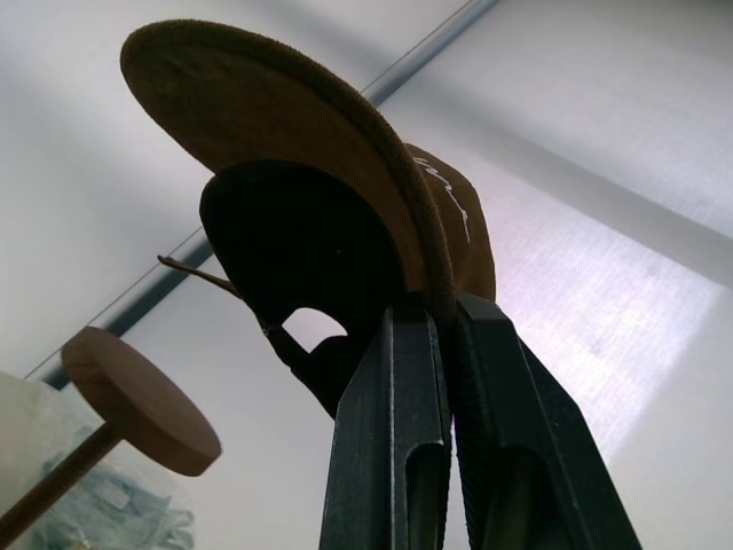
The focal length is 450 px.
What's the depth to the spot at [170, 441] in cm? 21.0
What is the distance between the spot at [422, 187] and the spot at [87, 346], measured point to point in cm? 19.1
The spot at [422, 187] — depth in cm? 8.4
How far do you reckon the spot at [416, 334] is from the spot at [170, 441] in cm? 17.9
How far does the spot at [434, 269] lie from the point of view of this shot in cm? 8.4
